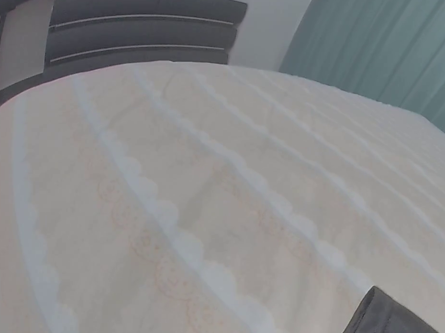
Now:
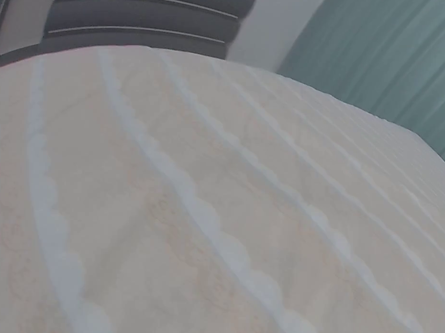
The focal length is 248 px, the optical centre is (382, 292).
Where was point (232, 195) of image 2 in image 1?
[272, 167]
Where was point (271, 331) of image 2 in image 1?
[311, 251]
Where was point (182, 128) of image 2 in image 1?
[222, 123]
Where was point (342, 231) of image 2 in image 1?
[359, 192]
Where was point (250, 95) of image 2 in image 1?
[268, 94]
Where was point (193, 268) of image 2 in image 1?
[253, 211]
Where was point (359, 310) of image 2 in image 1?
[376, 245]
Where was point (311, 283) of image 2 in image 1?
[338, 224]
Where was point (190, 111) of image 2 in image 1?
[224, 109]
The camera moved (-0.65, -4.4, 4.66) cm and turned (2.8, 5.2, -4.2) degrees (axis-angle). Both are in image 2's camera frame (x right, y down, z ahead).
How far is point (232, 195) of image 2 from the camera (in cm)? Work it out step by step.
Match in image 1: (272, 167)
Lens distortion: too large to triangulate
Depth ~ 14.5 cm
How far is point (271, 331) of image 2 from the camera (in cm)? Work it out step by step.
Match in image 1: (311, 251)
Lens distortion: too large to triangulate
Depth ~ 11.8 cm
